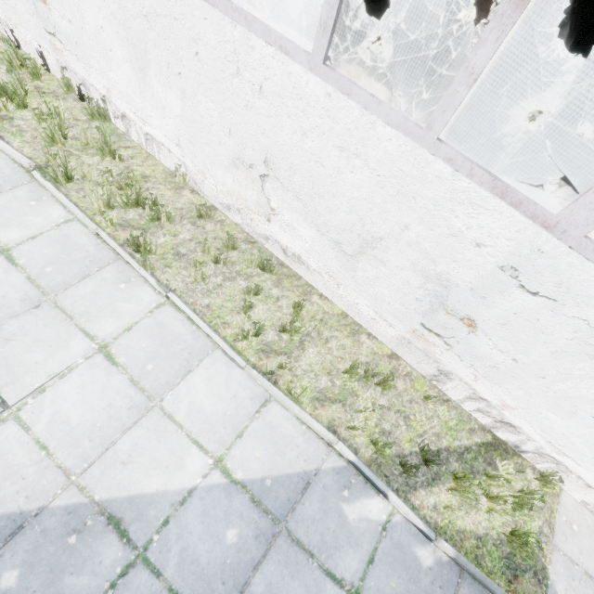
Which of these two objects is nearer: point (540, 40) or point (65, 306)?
point (65, 306)

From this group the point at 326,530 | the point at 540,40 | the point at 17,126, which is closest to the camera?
the point at 326,530

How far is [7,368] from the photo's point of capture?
3334mm

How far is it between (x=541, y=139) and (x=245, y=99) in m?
11.8

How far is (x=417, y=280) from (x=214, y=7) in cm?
368

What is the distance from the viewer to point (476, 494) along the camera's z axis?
11.6 feet

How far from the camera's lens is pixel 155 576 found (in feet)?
9.32

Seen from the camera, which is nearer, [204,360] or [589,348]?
[589,348]

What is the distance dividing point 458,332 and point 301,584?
327 cm

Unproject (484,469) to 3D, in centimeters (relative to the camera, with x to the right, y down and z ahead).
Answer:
(263, 240, 415)

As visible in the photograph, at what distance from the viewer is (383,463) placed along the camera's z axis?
386 centimetres

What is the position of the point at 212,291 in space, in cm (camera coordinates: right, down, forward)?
(-128, -8, 448)

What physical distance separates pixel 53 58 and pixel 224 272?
18.0 ft

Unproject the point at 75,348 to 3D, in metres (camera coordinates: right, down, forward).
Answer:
(-2.71, 0.63, 3.63)

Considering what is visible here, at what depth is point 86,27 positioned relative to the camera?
14.7 ft

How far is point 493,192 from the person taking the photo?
259 cm

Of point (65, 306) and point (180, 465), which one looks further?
point (65, 306)

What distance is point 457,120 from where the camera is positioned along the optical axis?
7.84 m

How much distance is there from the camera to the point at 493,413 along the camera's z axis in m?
4.21

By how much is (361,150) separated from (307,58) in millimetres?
986

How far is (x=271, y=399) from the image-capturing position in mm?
3914

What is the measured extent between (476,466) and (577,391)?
1.72 metres

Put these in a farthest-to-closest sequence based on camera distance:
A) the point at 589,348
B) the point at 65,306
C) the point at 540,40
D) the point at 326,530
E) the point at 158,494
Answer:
the point at 540,40, the point at 65,306, the point at 326,530, the point at 158,494, the point at 589,348
